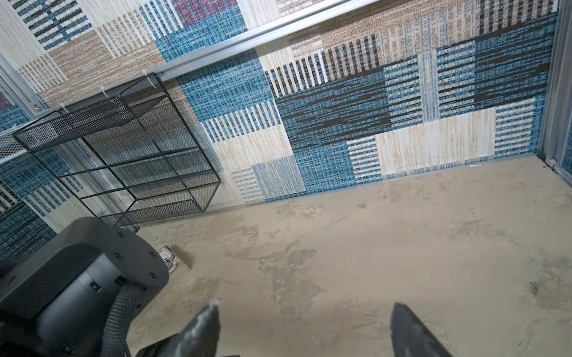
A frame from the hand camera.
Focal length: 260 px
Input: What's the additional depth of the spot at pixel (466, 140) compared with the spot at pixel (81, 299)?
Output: My estimate is 39.6 centimetres.
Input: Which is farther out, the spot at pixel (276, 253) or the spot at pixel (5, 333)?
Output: That's the spot at pixel (276, 253).
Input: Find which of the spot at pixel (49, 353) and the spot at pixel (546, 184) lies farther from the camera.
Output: Looks like the spot at pixel (546, 184).
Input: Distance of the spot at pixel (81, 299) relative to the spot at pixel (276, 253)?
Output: About 42.4 centimetres, straight-line.
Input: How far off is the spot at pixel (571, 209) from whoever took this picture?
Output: Roughly 38.8 centimetres from the viewpoint.
